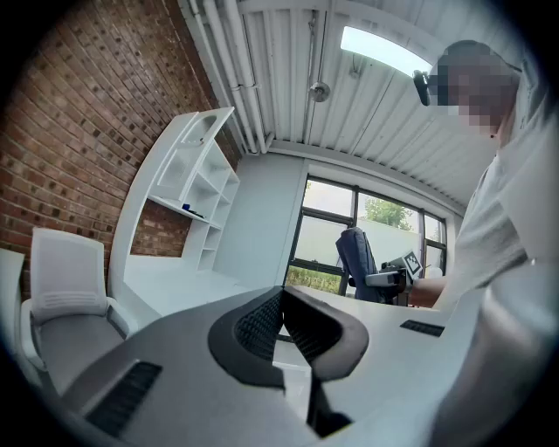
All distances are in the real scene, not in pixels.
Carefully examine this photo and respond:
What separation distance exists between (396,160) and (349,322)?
8.532 feet

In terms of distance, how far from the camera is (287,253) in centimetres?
167.8

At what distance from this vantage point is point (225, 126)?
139.1cm

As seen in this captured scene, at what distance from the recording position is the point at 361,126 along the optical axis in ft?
4.397

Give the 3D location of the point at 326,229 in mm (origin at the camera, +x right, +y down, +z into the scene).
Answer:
(734, 83, 2054)

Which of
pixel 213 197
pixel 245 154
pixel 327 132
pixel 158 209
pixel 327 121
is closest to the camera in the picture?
pixel 158 209

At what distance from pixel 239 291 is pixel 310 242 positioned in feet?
4.201

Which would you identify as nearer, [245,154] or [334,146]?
[334,146]

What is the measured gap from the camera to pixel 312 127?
5.335 ft

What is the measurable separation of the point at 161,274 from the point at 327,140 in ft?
8.425

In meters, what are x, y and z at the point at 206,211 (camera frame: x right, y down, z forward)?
(-0.732, -0.122, 1.205)

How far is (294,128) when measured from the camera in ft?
5.643

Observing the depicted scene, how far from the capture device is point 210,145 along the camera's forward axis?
3.047ft

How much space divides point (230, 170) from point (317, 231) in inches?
59.76

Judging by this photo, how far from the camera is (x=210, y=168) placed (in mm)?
1282

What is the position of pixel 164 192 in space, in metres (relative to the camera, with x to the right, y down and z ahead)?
(-0.555, -0.151, 0.504)

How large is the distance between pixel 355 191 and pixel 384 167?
66.7cm

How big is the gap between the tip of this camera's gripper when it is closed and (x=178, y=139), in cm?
98.2

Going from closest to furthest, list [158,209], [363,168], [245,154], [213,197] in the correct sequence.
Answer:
[158,209], [213,197], [363,168], [245,154]

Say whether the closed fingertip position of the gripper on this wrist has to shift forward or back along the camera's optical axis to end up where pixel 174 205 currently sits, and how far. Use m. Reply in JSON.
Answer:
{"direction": "forward", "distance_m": 0.628}

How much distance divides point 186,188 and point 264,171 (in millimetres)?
1615

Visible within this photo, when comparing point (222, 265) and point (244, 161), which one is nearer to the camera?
point (222, 265)

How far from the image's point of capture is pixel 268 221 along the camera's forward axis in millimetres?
1778

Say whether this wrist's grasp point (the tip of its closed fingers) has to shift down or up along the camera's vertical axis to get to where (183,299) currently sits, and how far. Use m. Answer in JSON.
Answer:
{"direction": "down", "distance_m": 0.409}

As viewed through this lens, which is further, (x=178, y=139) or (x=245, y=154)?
(x=245, y=154)

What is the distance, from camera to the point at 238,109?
114.6cm

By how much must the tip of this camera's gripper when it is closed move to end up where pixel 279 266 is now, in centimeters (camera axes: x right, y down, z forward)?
(-2.7, 49.4, 153.0)
